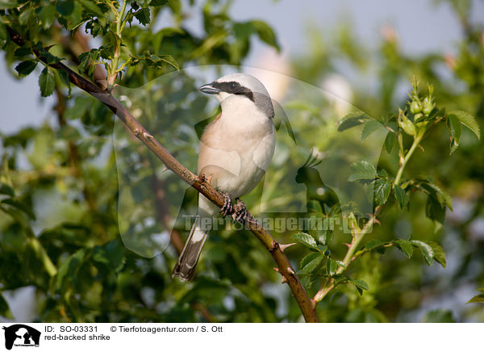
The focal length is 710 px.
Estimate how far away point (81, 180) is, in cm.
78.0
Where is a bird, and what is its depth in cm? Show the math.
Location: (230, 157)
Opposite edges: (189, 279), (254, 77)
Apparent size = √((254 - 189)² + (279 - 77)²) = 212 px
Real size ≈ 16.6 cm
Distance from the camera = focal length × real size / apparent size = 710 × 16.6 / 212 = 55.6 cm
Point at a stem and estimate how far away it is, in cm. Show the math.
Location: (190, 181)
Opposite edges: (6, 28), (316, 316)
Apparent size = √((316 - 6)² + (316 - 28)²) = 423 px
Real size ≈ 28.7 cm
Distance from the camera = focal length × real size / apparent size = 710 × 28.7 / 423 = 48.2 cm
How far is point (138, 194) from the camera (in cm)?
64.1
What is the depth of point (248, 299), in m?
0.680
